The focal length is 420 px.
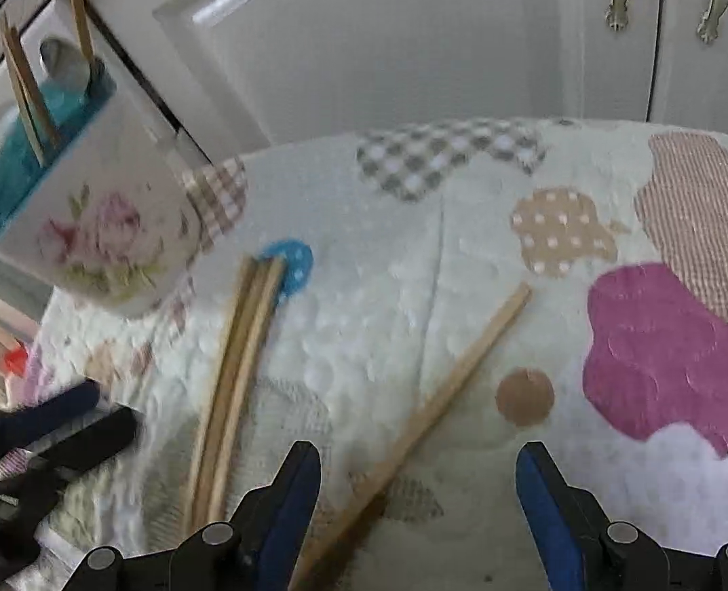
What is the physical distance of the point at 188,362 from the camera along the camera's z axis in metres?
0.20

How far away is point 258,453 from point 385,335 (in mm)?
73

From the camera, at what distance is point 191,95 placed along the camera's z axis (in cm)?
35.1

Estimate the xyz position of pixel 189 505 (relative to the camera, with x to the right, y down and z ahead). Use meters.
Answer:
(-0.081, 0.091, 0.160)

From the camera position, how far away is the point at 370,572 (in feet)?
0.41

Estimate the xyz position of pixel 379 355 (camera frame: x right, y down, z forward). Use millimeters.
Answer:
(6, 24, 168)

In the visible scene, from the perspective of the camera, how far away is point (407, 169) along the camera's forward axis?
0.21m

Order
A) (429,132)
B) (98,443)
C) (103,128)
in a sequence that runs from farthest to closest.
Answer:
1. (429,132)
2. (103,128)
3. (98,443)

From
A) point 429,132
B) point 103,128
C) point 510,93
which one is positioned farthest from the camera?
point 510,93

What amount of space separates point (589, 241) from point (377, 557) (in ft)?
0.51

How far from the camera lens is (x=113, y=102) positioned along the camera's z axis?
0.564 ft

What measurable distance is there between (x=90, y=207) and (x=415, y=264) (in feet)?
0.53

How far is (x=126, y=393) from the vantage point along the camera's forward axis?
0.21 m

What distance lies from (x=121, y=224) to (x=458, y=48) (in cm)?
25.5

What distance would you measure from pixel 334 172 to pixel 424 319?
0.11m

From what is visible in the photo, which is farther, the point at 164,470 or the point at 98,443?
the point at 164,470

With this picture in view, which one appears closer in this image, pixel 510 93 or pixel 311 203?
pixel 311 203

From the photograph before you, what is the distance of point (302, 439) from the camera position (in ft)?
0.53

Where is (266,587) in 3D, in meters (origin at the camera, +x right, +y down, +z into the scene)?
(-0.021, 0.057, 0.067)

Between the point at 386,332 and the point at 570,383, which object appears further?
the point at 386,332

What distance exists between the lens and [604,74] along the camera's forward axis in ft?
0.82

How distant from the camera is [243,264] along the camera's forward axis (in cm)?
21.7
